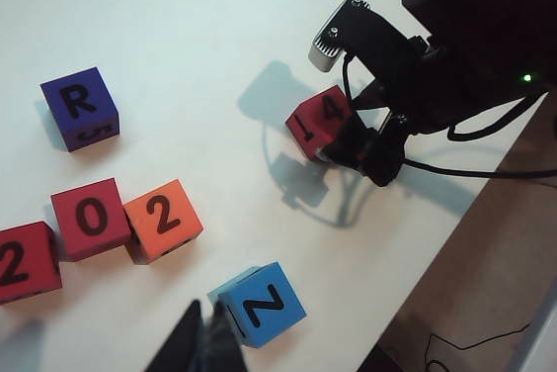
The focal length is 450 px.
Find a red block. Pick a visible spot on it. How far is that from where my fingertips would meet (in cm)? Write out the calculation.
Where the fingertips would meet: at (205, 318), depth ≈ 9.5 cm
Red block: at (16, 258), depth ≈ 34.0 cm
Forward = object depth - fingertip depth = 34.0 - 9.5 = 24.5 cm
Right of the fingertips ≈ -16.7 cm
Down from the fingertips ≈ 5.3 cm
Distance = √(forward² + right² + down²) = √(24.5² + (-16.7)² + 5.3²) = 30.1 cm
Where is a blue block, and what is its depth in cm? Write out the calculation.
Pixel: (81, 105)
Edge pixels: (69, 75), (96, 140)
Size in the image = √((96 - 69)² + (140 - 75)²) = 70 px
True size ≈ 6.4 cm
Depth = focal length × true size / size in the image = 450 × 6.4 / 70 = 41.1 cm
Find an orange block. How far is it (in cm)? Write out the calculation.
Pixel: (163, 217)
Edge pixels: (136, 233), (191, 206)
Size in the image = √((191 - 136)² + (233 - 206)²) = 61 px
True size ≈ 5.0 cm
Depth = focal length × true size / size in the image = 450 × 5.0 / 61 = 36.9 cm
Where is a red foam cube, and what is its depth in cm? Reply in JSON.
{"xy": [314, 123], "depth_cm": 44.6}
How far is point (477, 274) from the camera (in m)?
1.32
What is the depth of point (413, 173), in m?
0.51
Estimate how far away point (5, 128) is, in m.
0.42
